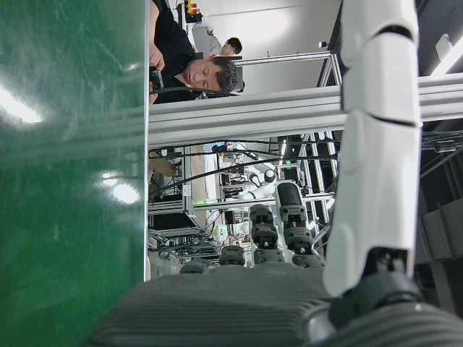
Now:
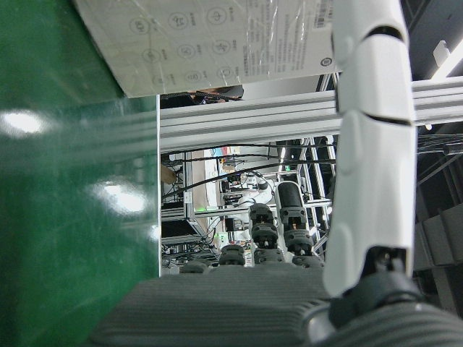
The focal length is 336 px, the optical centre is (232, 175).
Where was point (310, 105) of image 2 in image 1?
[312, 100]
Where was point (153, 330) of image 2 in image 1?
on the gripper
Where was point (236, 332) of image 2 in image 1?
on the gripper
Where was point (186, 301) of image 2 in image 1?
on the gripper
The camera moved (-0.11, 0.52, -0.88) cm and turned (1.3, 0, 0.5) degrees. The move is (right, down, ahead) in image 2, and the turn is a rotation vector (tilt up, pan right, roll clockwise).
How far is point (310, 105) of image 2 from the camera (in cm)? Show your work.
Match in image 1: (312, 100)
Lens distortion: small
With the camera's turn undone = (312, 100) rotated by (-1.3, 0, -0.5) degrees = (311, 107)
Parallax in y = 107 − 105 = 2 px, too small to triangulate
Estimated depth ≈ 49.3 cm
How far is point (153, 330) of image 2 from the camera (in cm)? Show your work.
Match in image 1: it moves with the camera, so can't triangulate
Estimated depth ≈ 7.8 cm
